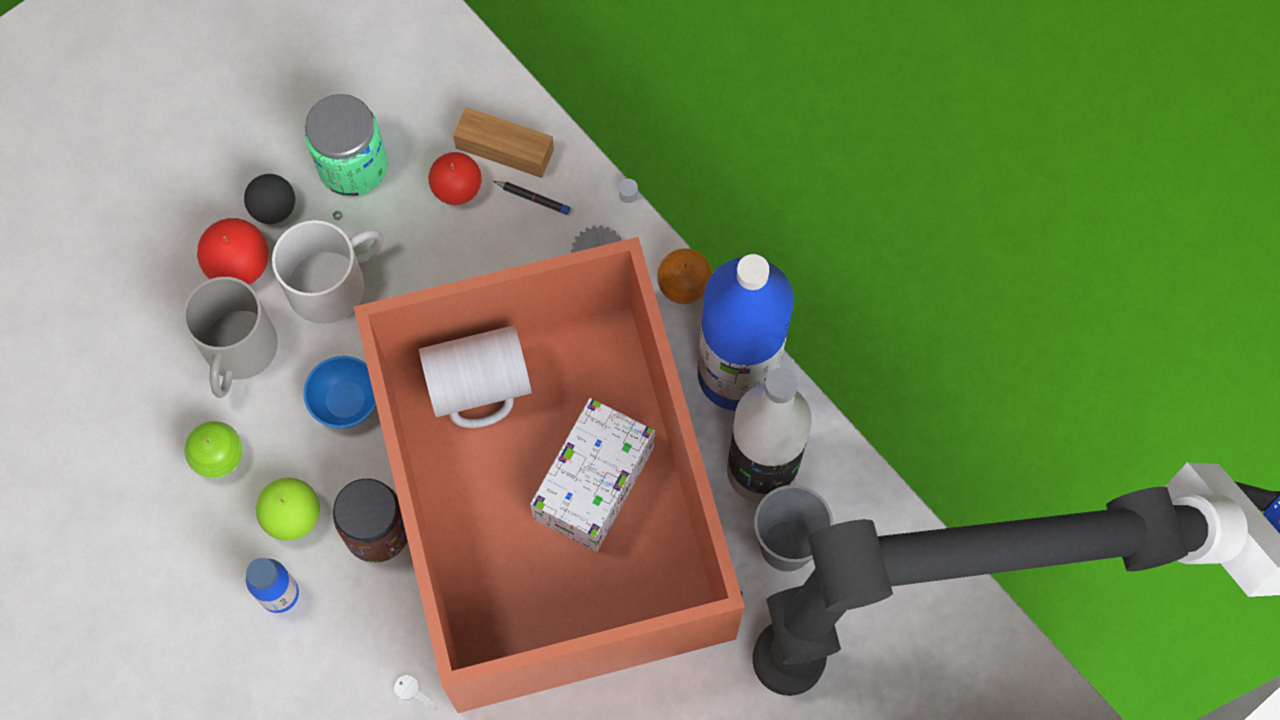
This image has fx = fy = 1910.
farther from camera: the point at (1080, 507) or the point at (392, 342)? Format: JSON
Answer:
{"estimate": "point at (1080, 507)"}
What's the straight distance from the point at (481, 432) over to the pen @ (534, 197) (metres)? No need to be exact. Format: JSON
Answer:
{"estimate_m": 0.3}
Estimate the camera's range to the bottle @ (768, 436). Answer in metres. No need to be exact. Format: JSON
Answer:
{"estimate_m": 1.9}
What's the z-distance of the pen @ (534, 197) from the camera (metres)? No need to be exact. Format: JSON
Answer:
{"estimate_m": 2.2}
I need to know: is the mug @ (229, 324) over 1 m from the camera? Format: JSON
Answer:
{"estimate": true}
